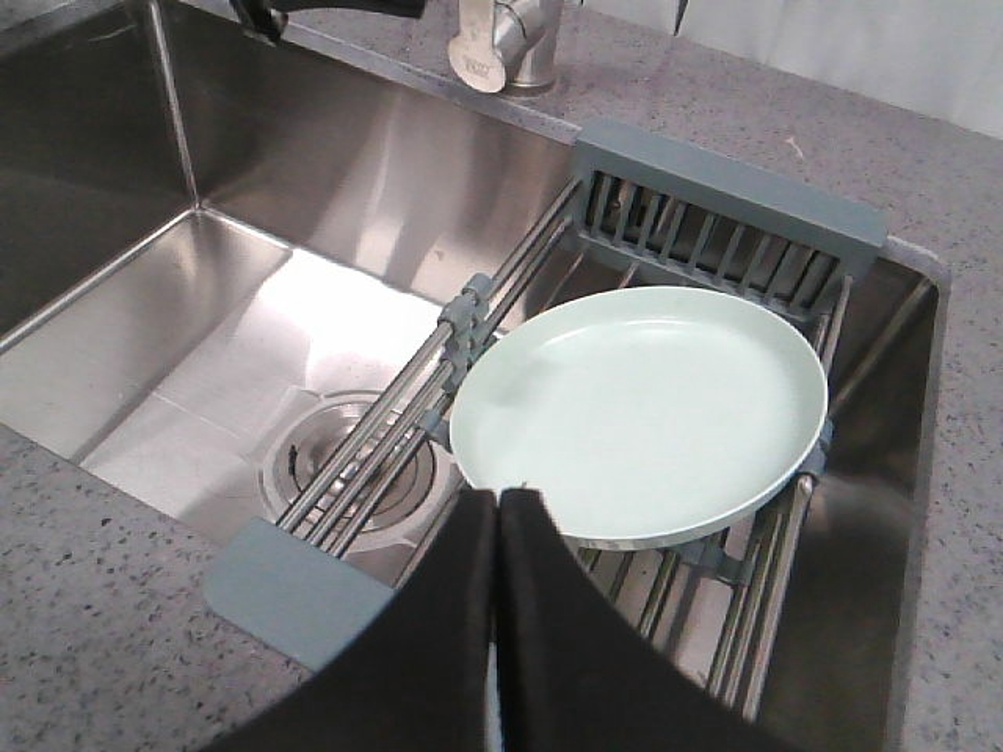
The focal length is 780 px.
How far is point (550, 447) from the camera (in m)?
0.395
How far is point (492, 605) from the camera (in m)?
0.091
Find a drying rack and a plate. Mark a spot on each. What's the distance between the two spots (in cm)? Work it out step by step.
Drying rack: at (655, 210), depth ≈ 49.7 cm
Plate: at (660, 408), depth ≈ 40.1 cm
Offset in the image plane ≈ 12.1 cm
Depth offset = 49.7 - 40.1 = 9.6 cm
Straight-line distance = √(offset in the image plane² + depth offset²) = √(12.1² + 9.6²) = 15.4 cm
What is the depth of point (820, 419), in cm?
33.8
